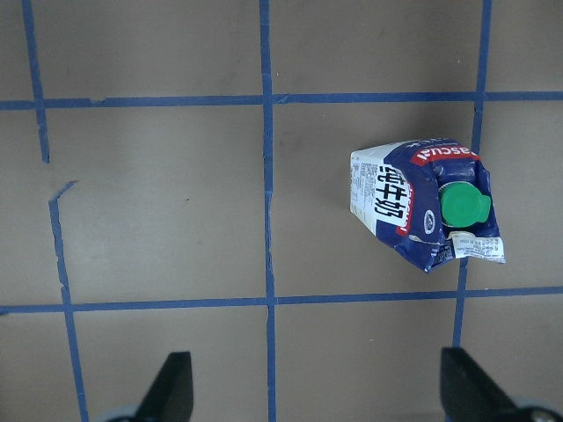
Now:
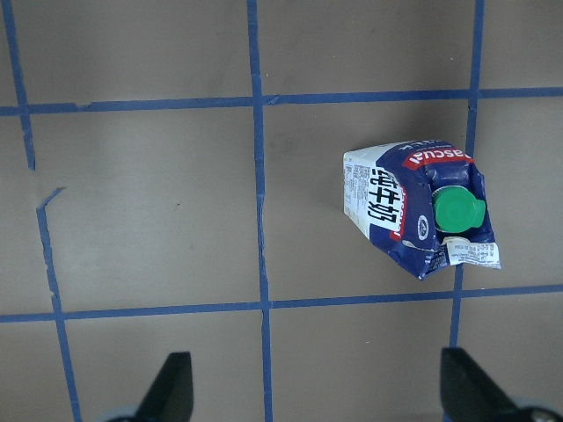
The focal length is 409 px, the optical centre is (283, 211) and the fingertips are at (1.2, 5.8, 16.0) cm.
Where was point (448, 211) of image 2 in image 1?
[454, 206]
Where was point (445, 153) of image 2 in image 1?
[452, 150]
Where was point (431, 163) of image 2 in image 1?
[438, 159]
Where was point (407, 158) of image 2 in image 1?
[415, 155]
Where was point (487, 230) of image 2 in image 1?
[492, 225]
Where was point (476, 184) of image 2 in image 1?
[482, 180]
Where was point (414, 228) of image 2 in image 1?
[421, 222]
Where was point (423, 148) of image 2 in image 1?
[430, 145]
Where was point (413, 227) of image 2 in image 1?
[420, 221]
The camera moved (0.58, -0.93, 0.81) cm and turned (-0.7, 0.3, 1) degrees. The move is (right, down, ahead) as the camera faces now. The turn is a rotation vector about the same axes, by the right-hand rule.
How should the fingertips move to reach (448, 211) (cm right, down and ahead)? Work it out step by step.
In image 1: (454, 206)
Lens distortion: small
With the camera's turn undone = (454, 206) rotated by (0.7, -0.3, -1) degrees = (451, 198)
Disparity in y = 198 − 211 = -13 px
Pixels from centre = 198 − 211 = -13 px
Depth = (focal length × move down − pixels from centre × move ahead) / disparity = (409 × (-0.93) − (-13) × 0.81) / (-13) = (-380.37 − (-10.53)) / (-13) = -369.84 / (-13) = 28.4 cm
Right of the camera = (x − centre x) × depth / focal length = (448 − 283) × 28.4 / 409 = 11.5 cm
Down from the camera = (y − centre y) × depth / focal length = (211 − 211) × 28.4 / 409 = 0.0 cm
From the fingertips = (right, down, depth) − fingertips = (11.5, 0.0, 28.4) − (1.2, 5.8, 16.0) = (10.3, -5.8, 12.4) cm
Between the fingers? no
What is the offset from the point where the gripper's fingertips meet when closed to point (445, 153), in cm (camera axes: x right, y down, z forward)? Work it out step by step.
In image 1: (452, 150)
Lens distortion: small
With the camera's turn undone = (452, 150) rotated by (0.7, -0.3, -1) degrees = (449, 142)
Disparity in y = 142 − 153 = -11 px
Pixels from centre = 142 − 211 = -69 px
Depth = (focal length × move down − pixels from centre × move ahead) / disparity = (409 × (-0.93) − (-69) × 0.81) / (-11) = (-380.37 − (-55.89)) / (-11) = -324.48 / (-11) = 29.5 cm
Right of the camera = (x − centre x) × depth / focal length = (445 − 283) × 29.5 / 409 = 11.7 cm
Down from the camera = (y − centre y) × depth / focal length = (153 − 211) × 29.5 / 409 = -4.2 cm
From the fingertips = (right, down, depth) − fingertips = (11.7, -4.2, 29.5) − (1.2, 5.8, 16.0) = (10.5, -10.0, 13.5) cm
Between the fingers? no
